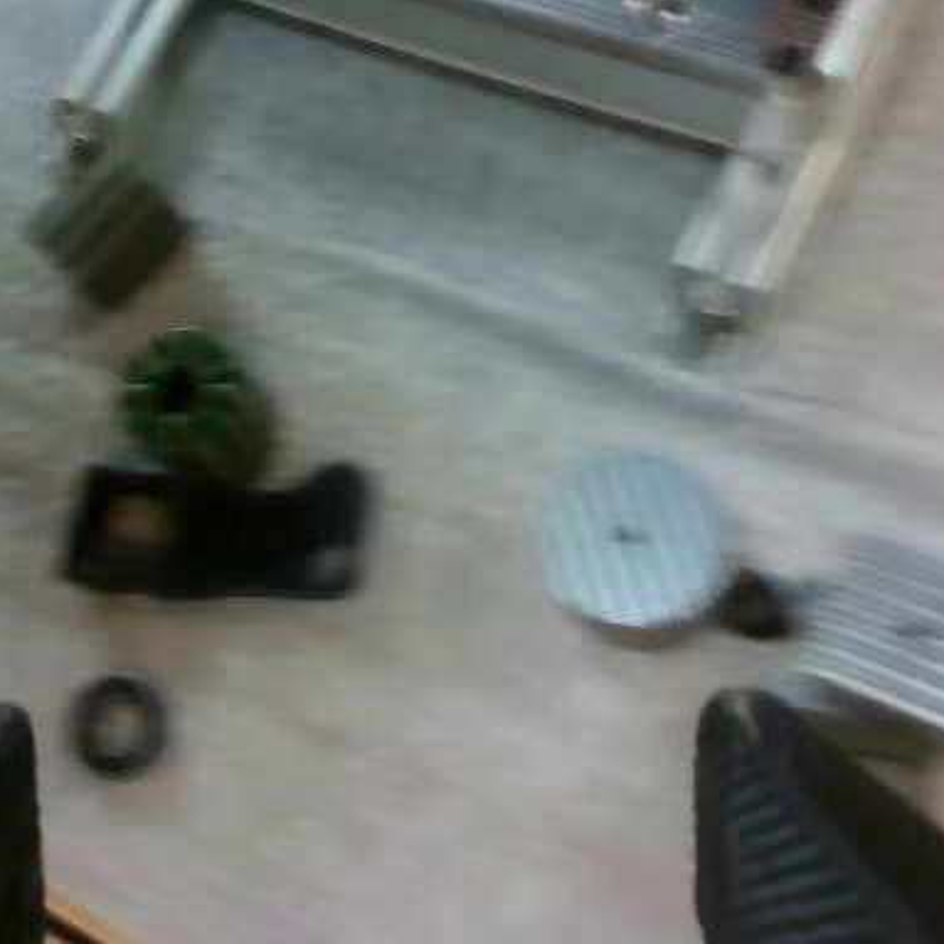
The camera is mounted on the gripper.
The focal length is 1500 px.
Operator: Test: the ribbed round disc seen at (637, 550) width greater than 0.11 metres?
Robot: No.
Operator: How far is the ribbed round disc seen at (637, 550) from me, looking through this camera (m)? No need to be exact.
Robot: 0.40 metres.
